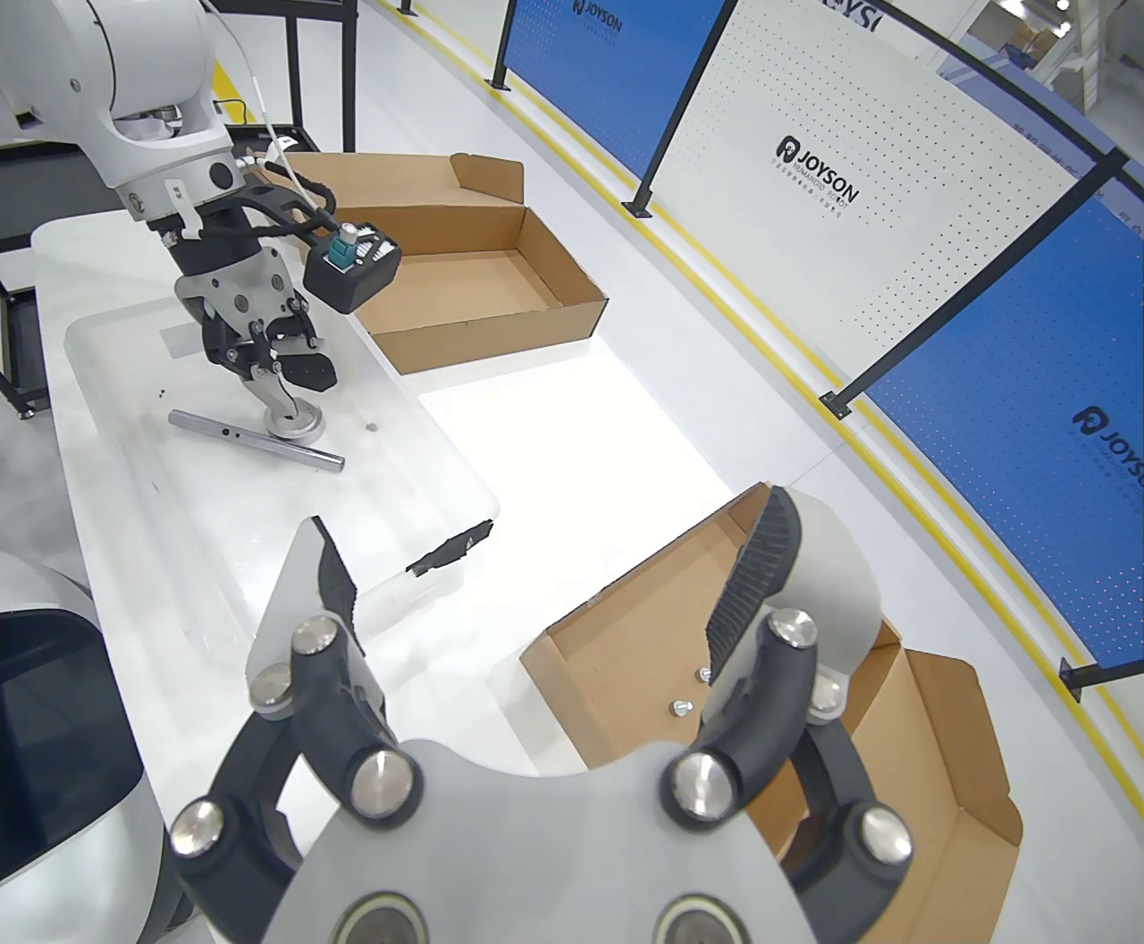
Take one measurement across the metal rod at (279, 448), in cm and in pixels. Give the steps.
Real size ~ 15.1 cm
Edge pixels: (168, 415), (343, 467)
Size in pixels = sqrt((343 - 168)**2 + (467 - 415)**2) = 183 px
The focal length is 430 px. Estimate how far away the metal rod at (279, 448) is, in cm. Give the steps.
Depth = focal length * real size / size in pixels = 430 * 15.1 / 183 = 35.5 cm
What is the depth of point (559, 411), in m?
0.523
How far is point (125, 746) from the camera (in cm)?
26.8
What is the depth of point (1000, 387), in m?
1.398
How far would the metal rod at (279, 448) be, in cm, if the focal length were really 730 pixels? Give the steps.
Depth = focal length * real size / size in pixels = 730 * 15.1 / 183 = 60.2 cm
